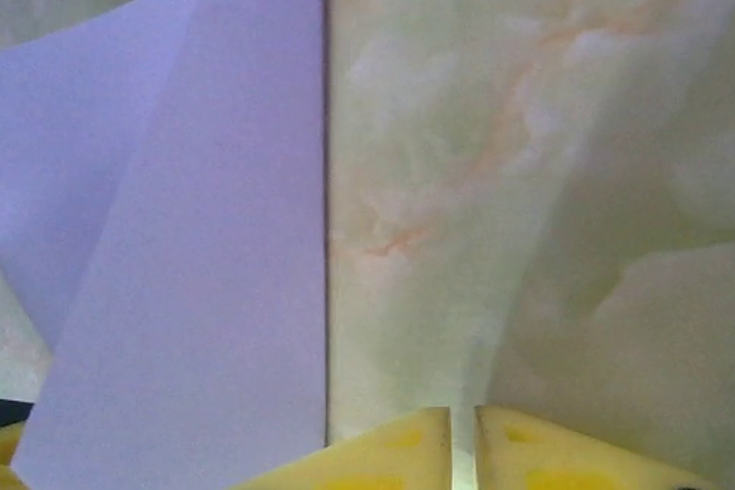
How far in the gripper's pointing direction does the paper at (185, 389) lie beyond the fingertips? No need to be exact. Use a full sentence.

Only counting the approach direction, the paper at (185, 389) is forward of the fingertip plane by 1cm.

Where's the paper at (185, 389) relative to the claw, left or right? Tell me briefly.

Measured against the claw, the paper at (185, 389) lies left.

